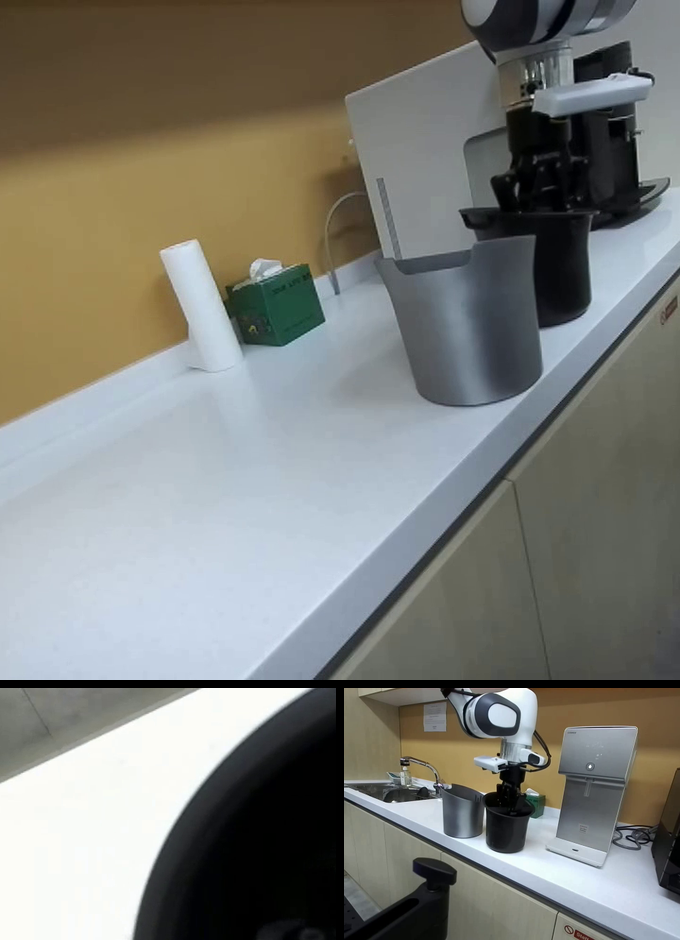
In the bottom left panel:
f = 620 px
Q: Point (107, 894) and point (87, 693): distance (m)?
A: 0.903 m.
Q: How far does point (107, 894) lie from the point of view of this shot (m)?
A: 0.281 m.
Q: Looking at this photo, would you say point (87, 693) is nearer to the camera than point (275, 700)? Answer yes or no.
A: No.
Q: What's the z-distance of point (42, 907) from the camera (m)?
A: 0.287 m.
Q: What distance separates point (134, 855) from the camera (m)?
A: 0.274 m.
